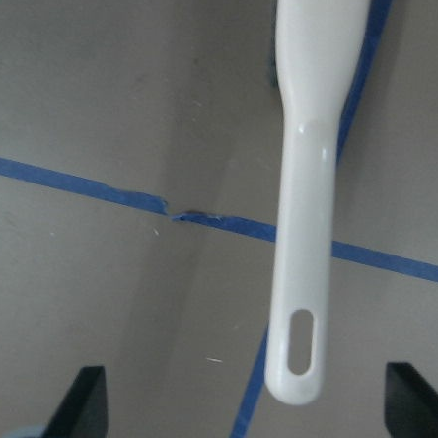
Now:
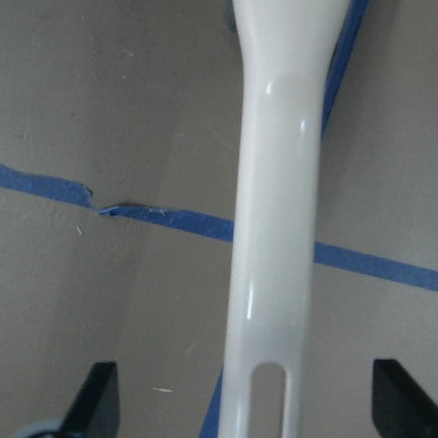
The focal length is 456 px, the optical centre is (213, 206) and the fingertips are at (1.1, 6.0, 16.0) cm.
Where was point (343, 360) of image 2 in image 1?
[358, 337]
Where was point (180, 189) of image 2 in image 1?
[231, 201]
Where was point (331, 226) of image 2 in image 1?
[346, 229]
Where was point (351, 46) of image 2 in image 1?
[359, 95]
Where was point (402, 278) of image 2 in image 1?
[404, 270]
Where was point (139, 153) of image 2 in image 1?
[203, 174]
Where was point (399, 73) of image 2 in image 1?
[395, 114]
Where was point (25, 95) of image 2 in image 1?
[123, 133]
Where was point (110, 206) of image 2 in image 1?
[180, 213]
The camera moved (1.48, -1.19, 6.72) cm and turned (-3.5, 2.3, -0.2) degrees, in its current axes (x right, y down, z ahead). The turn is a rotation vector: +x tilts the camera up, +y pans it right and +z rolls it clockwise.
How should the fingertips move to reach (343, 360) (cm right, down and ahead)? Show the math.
Same point in image 1: (358, 337)
Lens distortion: small
Without the rotation = (358, 337) rotated by (3.5, -2.3, 0.2) degrees = (336, 306)
Shift in y = 306 - 360 = -54 px
Pixels from centre = 306 - 206 = 100 px
Depth = (focal length × move down - pixels from centre × move ahead) / shift = (456 × (-1.19) - 100 × 6.72) / (-54) = (-542.64 - 672) / (-54) = -1214.64 / (-54) = 22.5 cm
Right of the camera = (x - centre x) × depth / focal length = (343 - 213) × 22.5 / 456 = 6.4 cm
Down from the camera = (y - centre y) × depth / focal length = (360 - 206) × 22.5 / 456 = 7.6 cm
From the fingertips = (right, down, depth) - fingertips = (6.4, 7.6, 22.5) - (1.1, 6.0, 16.0) = (5.3, 1.6, 6.5) cm
Would the fingertips close on that exact spot? no
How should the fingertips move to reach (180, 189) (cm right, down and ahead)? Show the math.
Same point in image 1: (231, 201)
Lens distortion: small
Without the rotation = (231, 201) rotated by (3.5, -2.3, 0.2) degrees = (213, 173)
Shift in x = 213 - 180 = 33 px
Pixels from centre = 213 - 213 = 0 px
Depth = (focal length × move right - pixels from centre × move ahead) / shift = (456 × 1.48 - 0 × 6.72) / 33 = (674.88 - 0) / 33 = 674.88 / 33 = 20.5 cm
Right of the camera = (x - centre x) × depth / focal length = (180 - 213) × 20.5 / 456 = -1.5 cm
Down from the camera = (y - centre y) × depth / focal length = (189 - 206) × 20.5 / 456 = -0.8 cm
From the fingertips = (right, down, depth) - fingertips = (-1.5, -0.8, 20.5) - (1.1, 6.0, 16.0) = (-2.6, -6.8, 4.5) cm
Would the fingertips close on that exact spot? no
